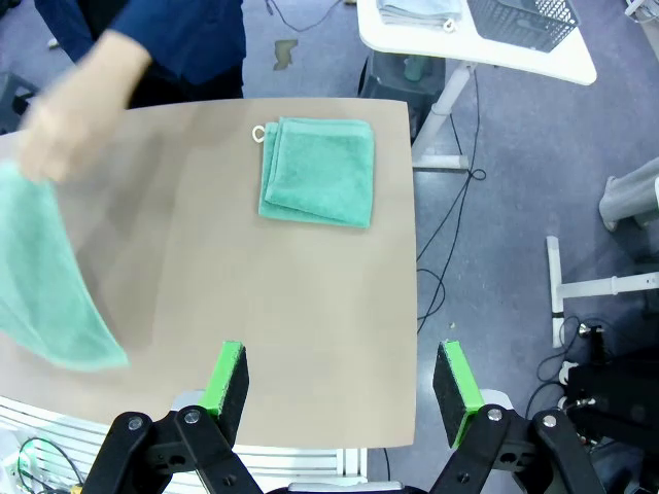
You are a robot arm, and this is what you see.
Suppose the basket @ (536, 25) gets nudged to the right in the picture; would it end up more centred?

no

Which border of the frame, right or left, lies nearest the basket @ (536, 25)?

right

